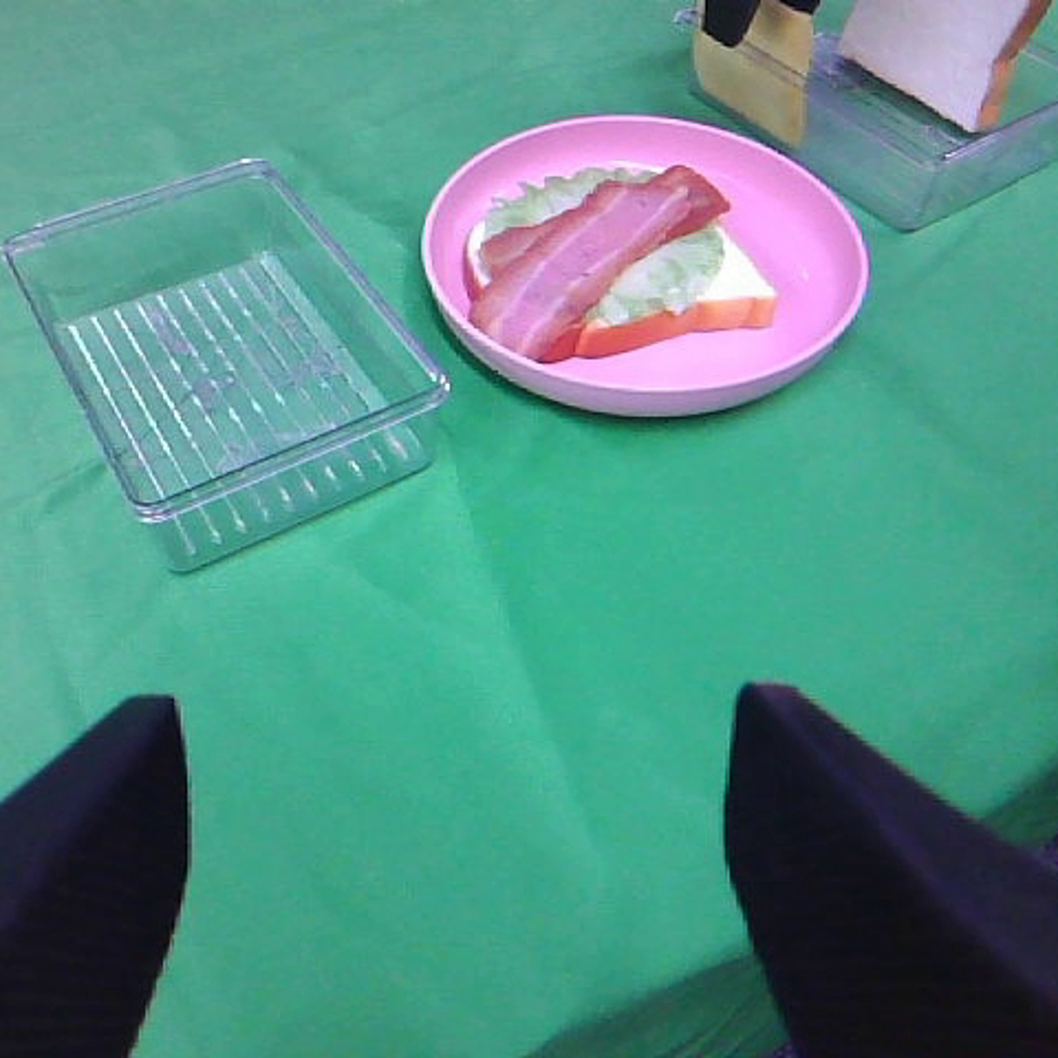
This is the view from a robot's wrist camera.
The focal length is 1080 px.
Suppose the plate at (x=787, y=219) moved straight down the image without any sideways drift. Would it end up in the right half of the frame?
Answer:
Yes.
If the plate at (x=787, y=219) slid sideways at a constant speed, which way, right or left, would get it out of the photo later?
Answer:
Left.
